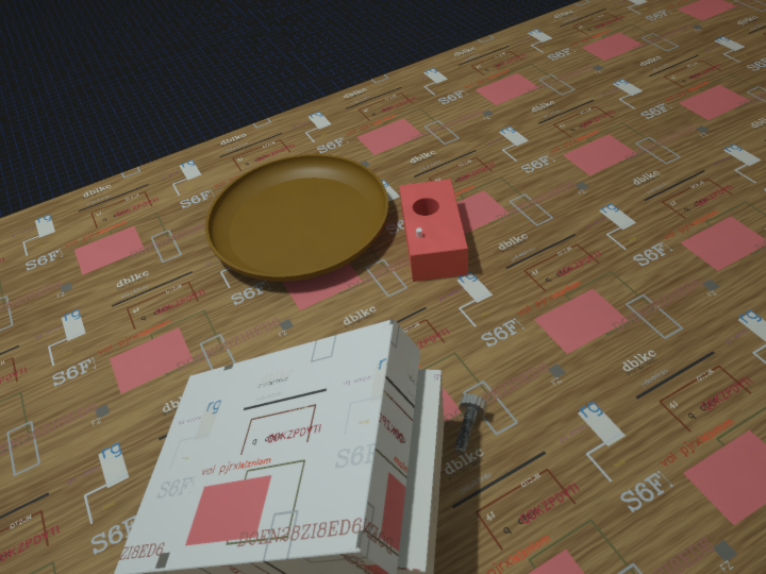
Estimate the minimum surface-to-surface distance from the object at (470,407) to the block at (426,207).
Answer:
Approximately 13 cm
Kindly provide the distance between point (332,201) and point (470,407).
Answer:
Approximately 26 cm
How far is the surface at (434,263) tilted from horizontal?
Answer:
Approximately 90 degrees
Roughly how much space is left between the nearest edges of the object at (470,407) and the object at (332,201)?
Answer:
Approximately 16 cm
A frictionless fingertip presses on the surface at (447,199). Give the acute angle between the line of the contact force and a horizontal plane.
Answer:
Approximately 90 degrees
